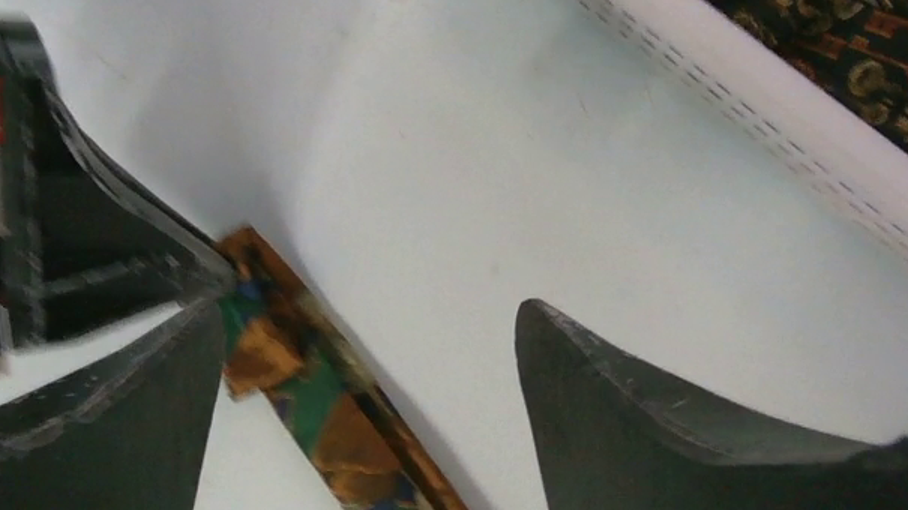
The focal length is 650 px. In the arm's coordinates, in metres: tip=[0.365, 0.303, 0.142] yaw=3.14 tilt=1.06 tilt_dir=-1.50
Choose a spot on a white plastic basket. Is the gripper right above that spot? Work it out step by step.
White plastic basket: pixel (881, 189)
Going straight down, the gripper lands at: (410, 327)
Offset right in the picture ≈ 0.134 m
Offset up in the picture ≈ 0.031 m
Picture right, in the arm's axes = (cos(yaw), sin(yaw)) = (cos(3.14), sin(3.14)) = (-1.000, 0.002)
Picture up, in the arm's axes = (-sin(yaw), cos(yaw)) = (-0.002, -1.000)
Move = offset right * picture right + offset up * picture up = 0.134 * (-1.000, 0.002) + 0.031 * (-0.002, -1.000) = (-0.134, -0.031) m
Goal = tip + move = (0.365, 0.303) + (-0.134, -0.031) = (0.231, 0.272) m
Length of the move = sqrt((-0.134)^2 + (-0.031)^2) = 0.138 m
Lined up (within 0.02 m)? 0.138 >= 0.02, so no
